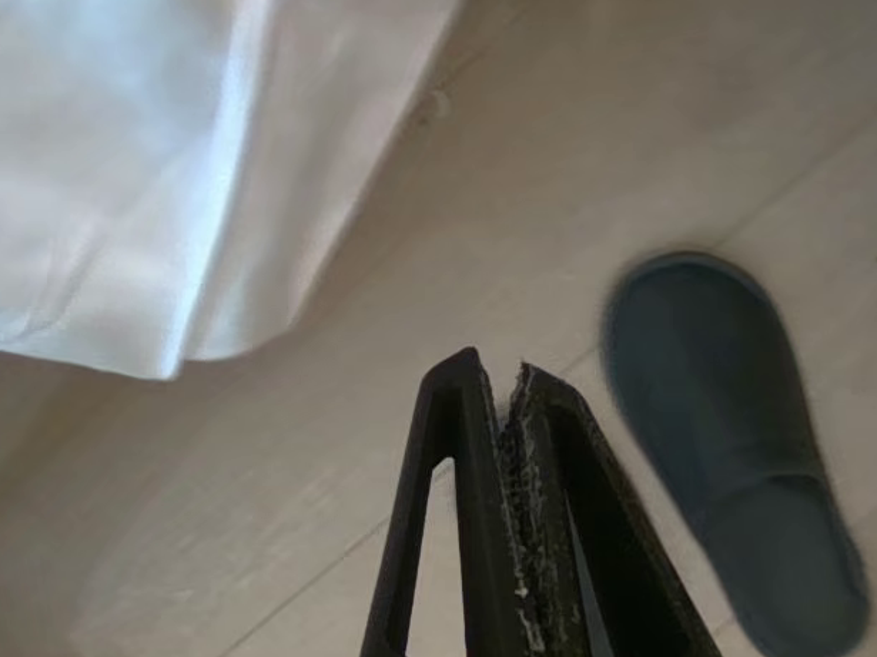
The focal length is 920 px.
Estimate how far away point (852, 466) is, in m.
0.603
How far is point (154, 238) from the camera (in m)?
0.165
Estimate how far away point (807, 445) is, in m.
0.575
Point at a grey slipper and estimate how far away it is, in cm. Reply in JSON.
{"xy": [735, 452], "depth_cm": 56.2}
